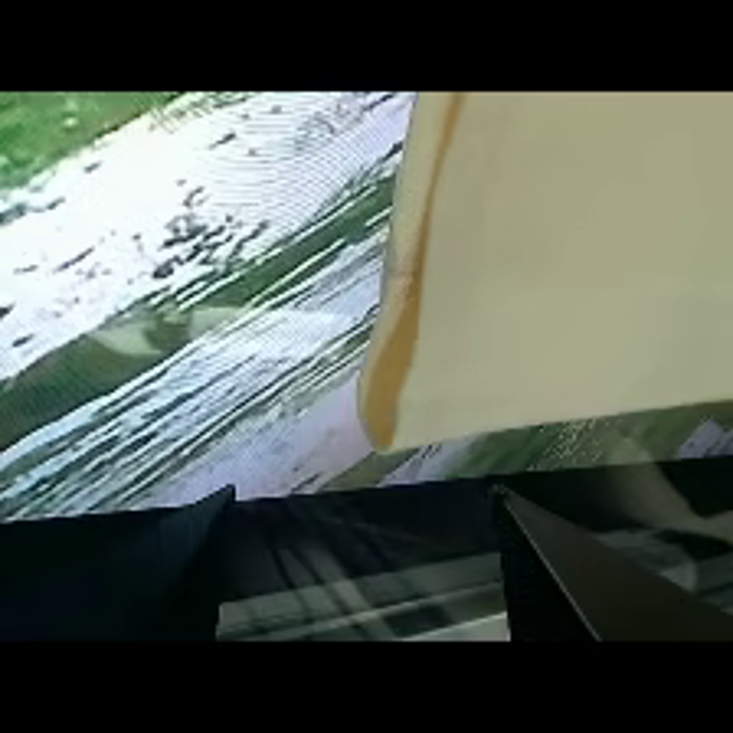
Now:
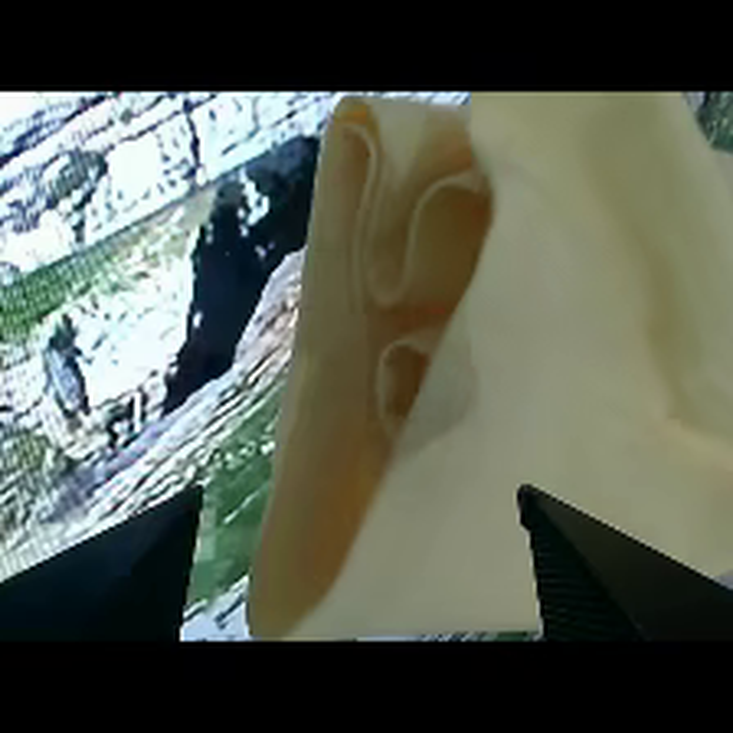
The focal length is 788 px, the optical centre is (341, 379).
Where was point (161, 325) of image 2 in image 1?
out of view
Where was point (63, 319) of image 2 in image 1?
out of view
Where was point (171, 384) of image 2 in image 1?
out of view
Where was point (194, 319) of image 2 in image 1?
out of view
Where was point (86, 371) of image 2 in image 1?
out of view
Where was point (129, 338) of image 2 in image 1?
out of view
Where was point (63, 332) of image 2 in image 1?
out of view
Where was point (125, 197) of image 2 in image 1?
out of view
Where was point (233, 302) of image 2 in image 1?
out of view
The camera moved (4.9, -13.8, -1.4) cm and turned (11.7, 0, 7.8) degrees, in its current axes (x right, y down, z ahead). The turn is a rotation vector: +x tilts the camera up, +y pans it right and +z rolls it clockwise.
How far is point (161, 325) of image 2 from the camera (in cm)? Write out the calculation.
In image 1: out of view, so can't triangulate
Depth by eye ≈ 19.2 cm
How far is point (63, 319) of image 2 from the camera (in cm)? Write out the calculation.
In image 1: out of view, so can't triangulate
Depth by eye ≈ 17.9 cm
